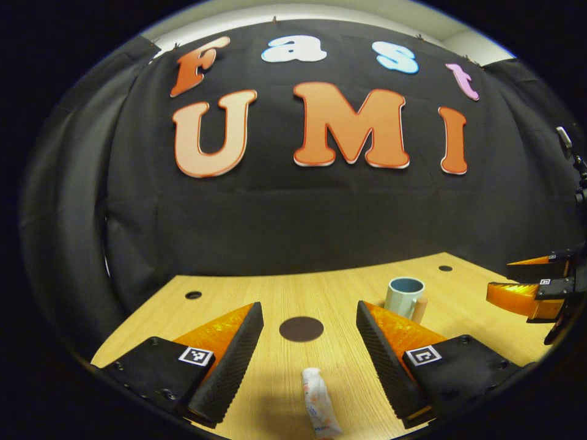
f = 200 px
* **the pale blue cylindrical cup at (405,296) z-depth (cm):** 29.2
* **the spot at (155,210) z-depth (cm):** 65.3
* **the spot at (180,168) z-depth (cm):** 61.5
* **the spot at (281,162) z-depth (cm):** 60.0
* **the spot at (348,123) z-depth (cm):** 56.2
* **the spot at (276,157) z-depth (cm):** 59.8
